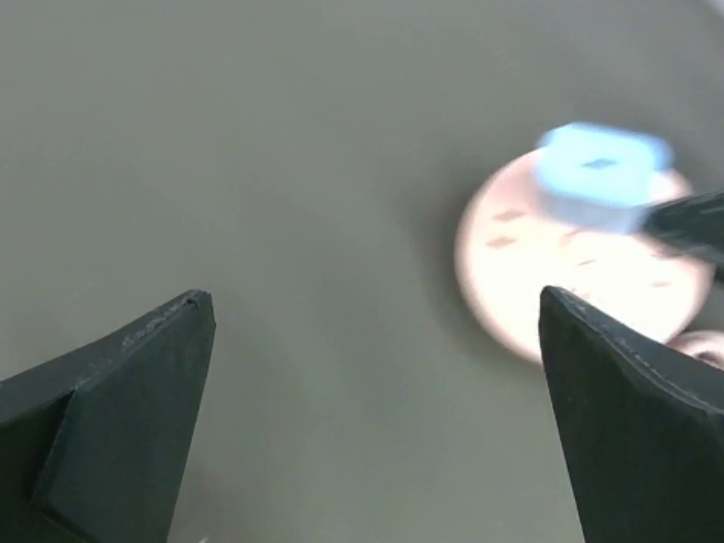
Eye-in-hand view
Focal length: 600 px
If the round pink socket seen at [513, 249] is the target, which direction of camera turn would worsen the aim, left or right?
left
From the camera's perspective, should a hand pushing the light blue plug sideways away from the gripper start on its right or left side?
left
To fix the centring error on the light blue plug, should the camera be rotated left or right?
right
